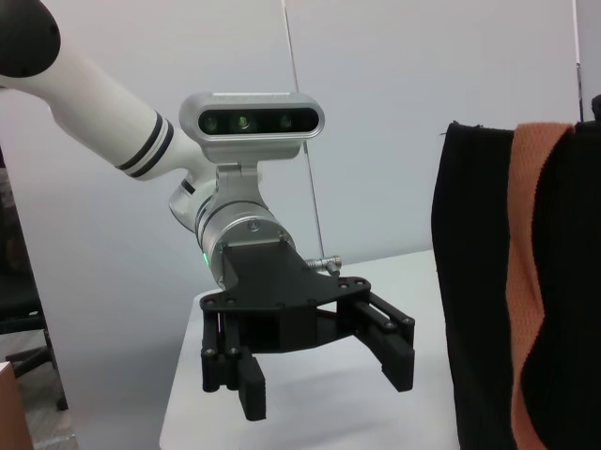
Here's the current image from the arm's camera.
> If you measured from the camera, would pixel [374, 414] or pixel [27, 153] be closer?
Pixel [374, 414].
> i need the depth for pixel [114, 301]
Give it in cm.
80.1 cm.
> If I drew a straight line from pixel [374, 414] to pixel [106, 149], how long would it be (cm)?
31.1 cm.
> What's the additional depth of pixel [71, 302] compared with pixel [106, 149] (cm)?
30.2 cm.
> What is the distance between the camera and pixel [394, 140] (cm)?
80.9 cm.
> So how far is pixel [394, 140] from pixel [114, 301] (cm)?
45.6 cm.
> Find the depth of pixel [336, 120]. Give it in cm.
79.5 cm.
